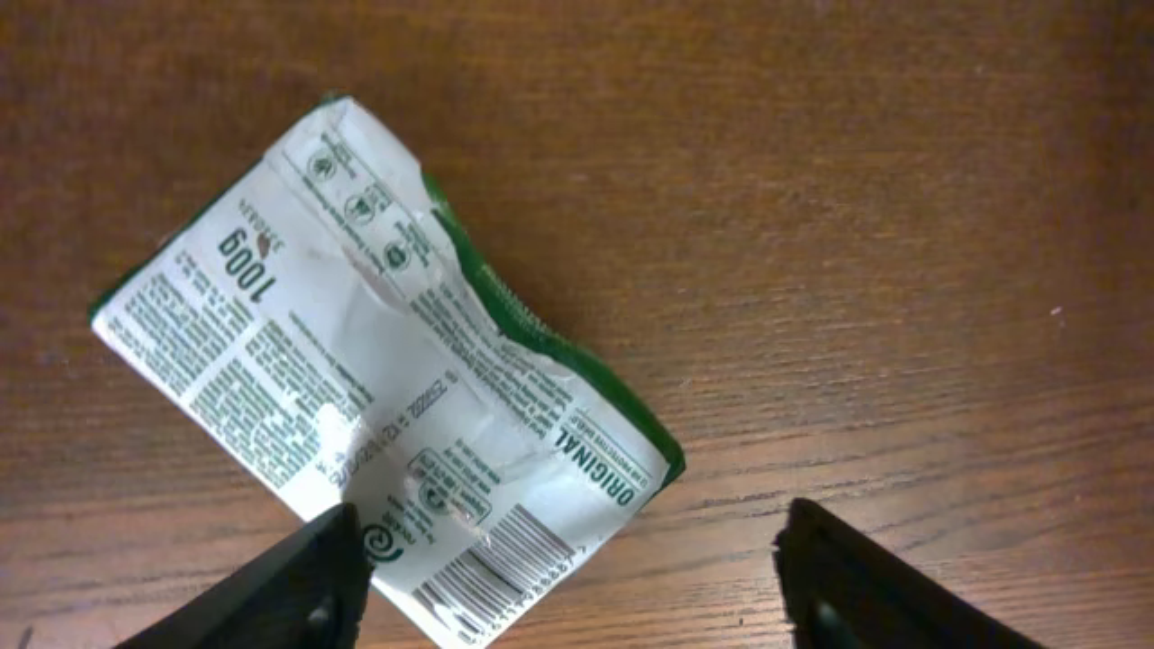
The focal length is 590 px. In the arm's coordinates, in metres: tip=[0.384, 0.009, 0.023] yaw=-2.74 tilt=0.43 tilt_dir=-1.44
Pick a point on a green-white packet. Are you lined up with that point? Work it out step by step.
Green-white packet: pixel (318, 318)
Where the gripper would land: (573, 533)
Offset right in the picture ≈ -0.039 m
Offset up in the picture ≈ 0.035 m
Picture right, in the arm's axes = (cos(yaw), sin(yaw)) = (cos(-2.74), sin(-2.74)) = (-0.920, -0.391)
Picture up, in the arm's axes = (-sin(yaw), cos(yaw)) = (0.391, -0.920)
Move = offset right · picture right + offset up · picture up = -0.039 · (-0.920, -0.391) + 0.035 · (0.391, -0.920) = (0.050, -0.017) m
Goal = tip + move = (0.384, 0.009) + (0.050, -0.017) = (0.434, -0.008) m
Length of the move = √(0.050² + (-0.017)²) = 0.053 m
Lined up (within 0.02 m)? 0.053 ≥ 0.02, so no
